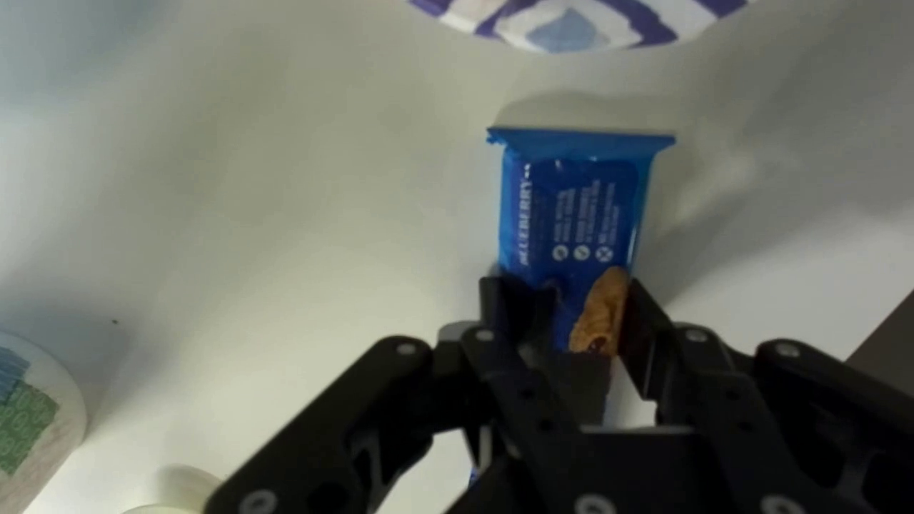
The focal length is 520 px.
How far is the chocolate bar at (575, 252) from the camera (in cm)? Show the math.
Actual span ≈ 6.3 cm
Edge pixels: (571, 349), (581, 132)
Span in pixels = √((581 − 571)² + (349 − 132)²) = 217 px
Distance = focal length × actual span / span in pixels = 520 × 6.3 / 217 = 15.1 cm
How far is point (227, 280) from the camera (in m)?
0.170
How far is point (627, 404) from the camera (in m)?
0.184
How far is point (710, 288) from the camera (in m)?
0.166
